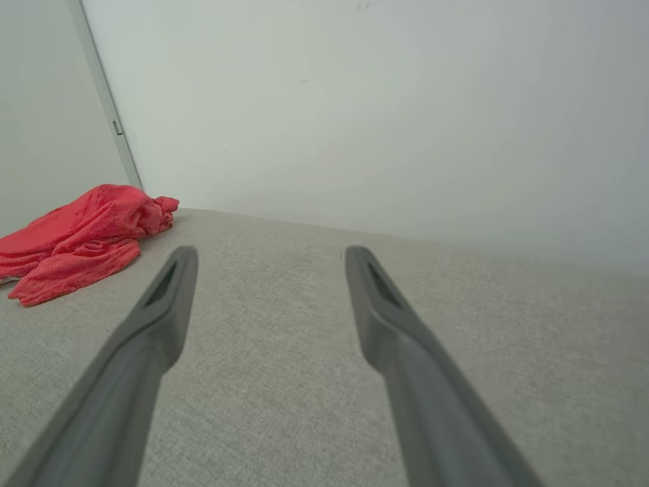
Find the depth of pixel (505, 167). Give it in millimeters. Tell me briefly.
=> In camera coordinates, pixel (505, 167) has a depth of 520 millimeters.
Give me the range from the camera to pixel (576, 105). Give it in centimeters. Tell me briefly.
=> From the lens, pixel (576, 105) is about 45.8 centimeters away.
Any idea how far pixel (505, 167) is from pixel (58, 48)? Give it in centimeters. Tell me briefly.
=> Measured point to point, pixel (505, 167) and pixel (58, 48) are 89.4 centimeters apart.
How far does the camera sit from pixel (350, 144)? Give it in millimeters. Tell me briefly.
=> The estimated depth of pixel (350, 144) from the camera is 606 millimeters.
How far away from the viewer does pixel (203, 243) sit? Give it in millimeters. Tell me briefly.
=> The camera sees pixel (203, 243) at a depth of 444 millimeters.
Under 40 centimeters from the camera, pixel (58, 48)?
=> no
